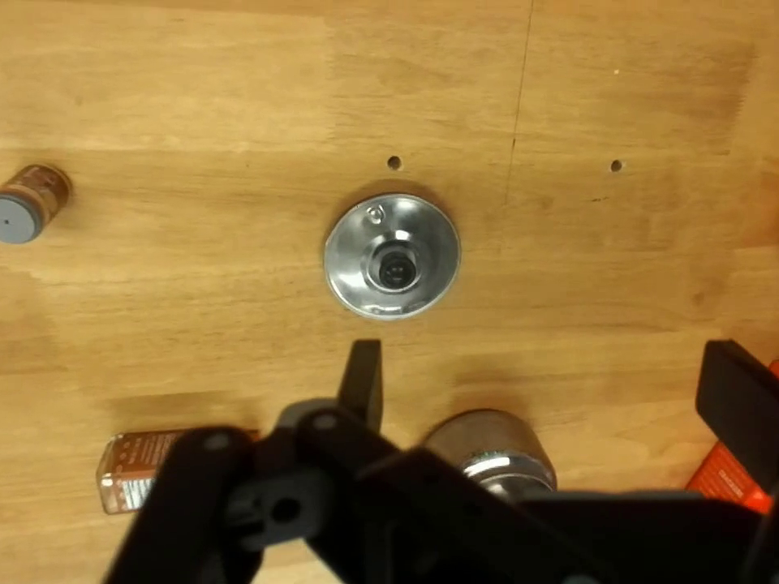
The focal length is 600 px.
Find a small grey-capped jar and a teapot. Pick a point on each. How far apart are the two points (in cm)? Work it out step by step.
Small grey-capped jar: at (27, 203), depth ≈ 30.2 cm
Teapot: at (495, 451), depth ≈ 46.0 cm
Gap across the image ≈ 30.2 cm
Depth gap = 46.0 - 30.2 = 15.8 cm
Distance = √(gap across the image² + depth gap²) = √(30.2² + 15.8²) = 34.1 cm
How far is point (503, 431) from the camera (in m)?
0.48
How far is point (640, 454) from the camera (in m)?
0.58
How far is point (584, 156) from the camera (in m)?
0.41
